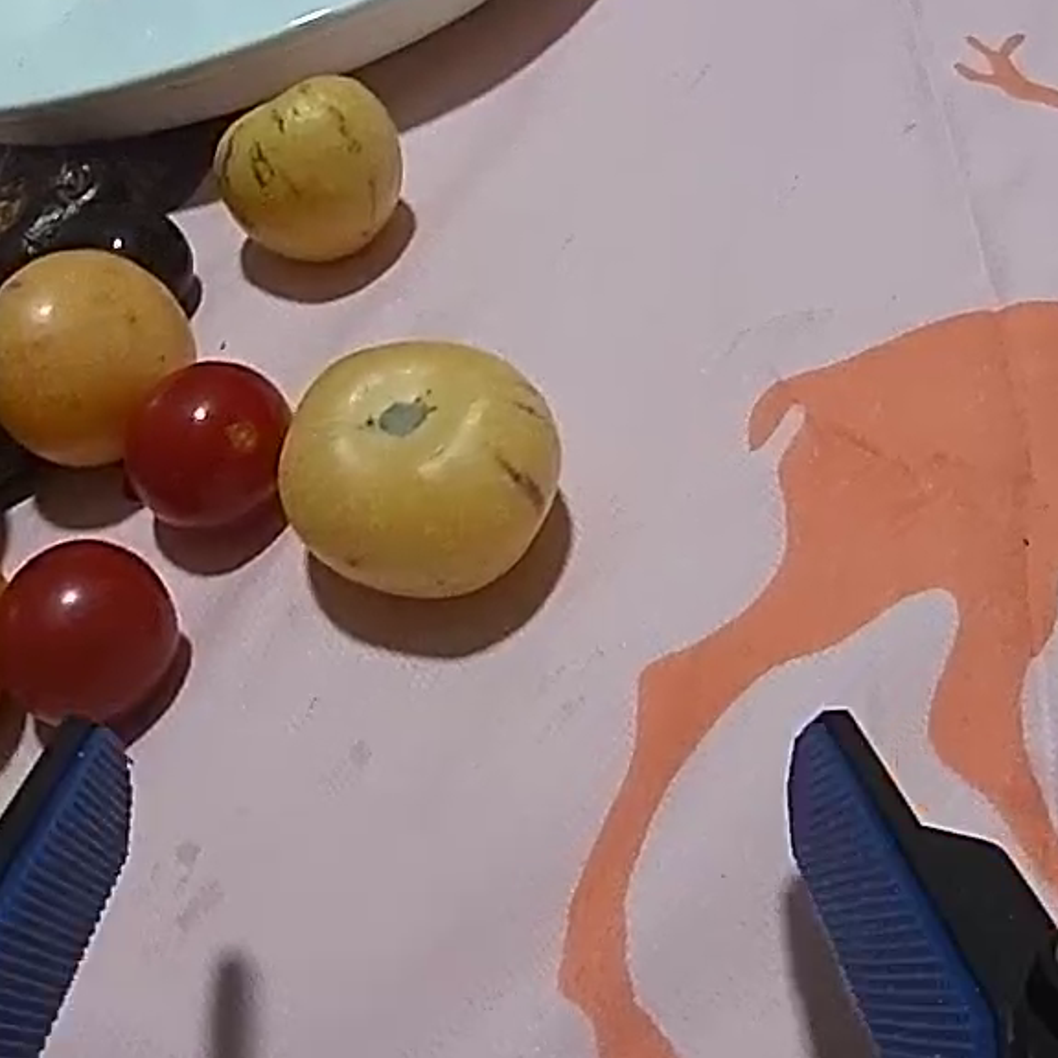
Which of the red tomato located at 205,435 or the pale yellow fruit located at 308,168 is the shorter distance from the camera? The red tomato
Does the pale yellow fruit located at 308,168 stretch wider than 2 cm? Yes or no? Yes
